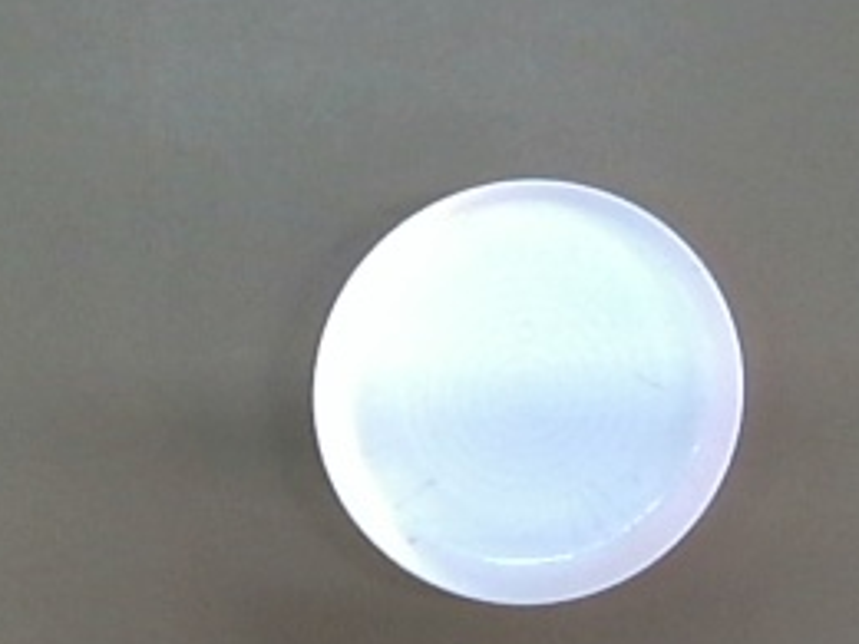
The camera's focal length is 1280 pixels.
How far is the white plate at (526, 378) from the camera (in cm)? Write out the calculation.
Real span ~ 18.5 cm
Edge pixels: (315, 393), (741, 393)
Span in pixels = 741 - 315 = 426 px
Depth = focal length * real span / span in pixels = 1280 * 18.5 / 426 = 55.6 cm
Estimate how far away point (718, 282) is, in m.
0.555
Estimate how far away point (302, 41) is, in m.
0.530
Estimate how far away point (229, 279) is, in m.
0.554
